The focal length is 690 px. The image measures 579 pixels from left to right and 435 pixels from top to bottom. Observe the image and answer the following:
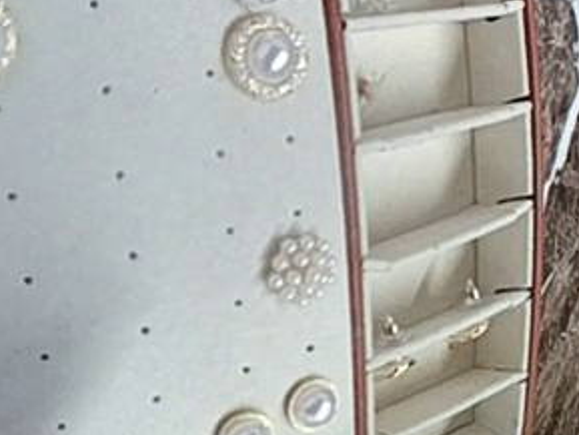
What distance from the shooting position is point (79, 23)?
103 millimetres

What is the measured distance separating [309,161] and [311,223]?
0.040 ft

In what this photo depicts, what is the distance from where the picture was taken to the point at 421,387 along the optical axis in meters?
0.184

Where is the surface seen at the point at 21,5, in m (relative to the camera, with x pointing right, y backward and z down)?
(-0.042, -0.098, -0.033)

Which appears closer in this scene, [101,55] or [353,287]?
[101,55]

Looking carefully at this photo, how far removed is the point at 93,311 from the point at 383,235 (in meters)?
0.078

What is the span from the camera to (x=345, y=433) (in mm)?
150

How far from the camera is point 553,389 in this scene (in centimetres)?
23.1

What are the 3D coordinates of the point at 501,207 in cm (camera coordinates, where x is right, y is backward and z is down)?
(5.4, -17.2, -0.2)

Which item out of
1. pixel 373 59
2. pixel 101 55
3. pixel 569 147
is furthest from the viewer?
pixel 569 147

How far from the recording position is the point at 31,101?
0.102m

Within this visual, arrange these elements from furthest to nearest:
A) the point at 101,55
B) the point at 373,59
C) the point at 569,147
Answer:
the point at 569,147 → the point at 373,59 → the point at 101,55

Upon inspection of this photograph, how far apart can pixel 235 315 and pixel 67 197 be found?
0.040 m

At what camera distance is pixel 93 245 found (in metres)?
0.112

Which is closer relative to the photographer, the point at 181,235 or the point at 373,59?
the point at 181,235

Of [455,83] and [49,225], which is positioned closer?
[49,225]

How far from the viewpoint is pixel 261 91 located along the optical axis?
0.120 metres

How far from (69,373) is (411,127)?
0.089 m

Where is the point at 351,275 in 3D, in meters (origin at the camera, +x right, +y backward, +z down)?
(0.013, -0.141, 0.012)

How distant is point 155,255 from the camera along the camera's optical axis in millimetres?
119

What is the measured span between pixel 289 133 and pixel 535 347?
101 millimetres

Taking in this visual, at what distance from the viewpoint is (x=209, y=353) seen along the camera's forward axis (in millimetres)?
128

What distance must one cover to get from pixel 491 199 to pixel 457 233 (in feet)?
0.079
